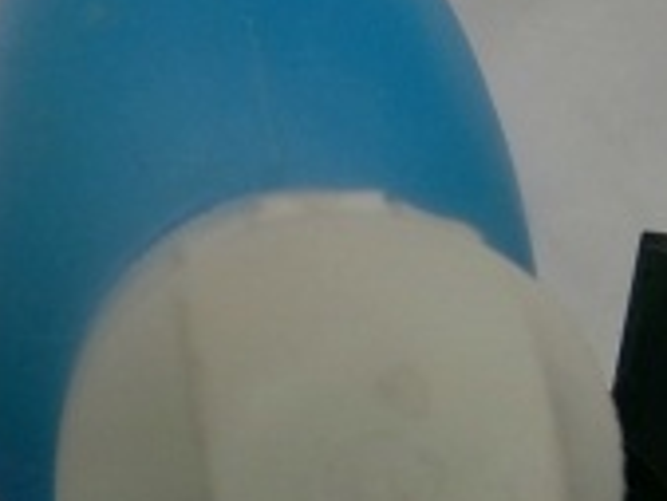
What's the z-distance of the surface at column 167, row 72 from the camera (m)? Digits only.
0.062

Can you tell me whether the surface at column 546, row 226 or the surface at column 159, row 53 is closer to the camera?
surface at column 159, row 53

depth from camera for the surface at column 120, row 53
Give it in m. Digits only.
0.064

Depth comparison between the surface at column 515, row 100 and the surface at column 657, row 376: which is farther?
surface at column 515, row 100

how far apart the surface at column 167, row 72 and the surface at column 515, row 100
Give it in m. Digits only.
0.201

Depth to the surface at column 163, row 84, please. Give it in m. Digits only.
0.062

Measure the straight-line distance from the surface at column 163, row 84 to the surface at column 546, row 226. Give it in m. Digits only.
0.210

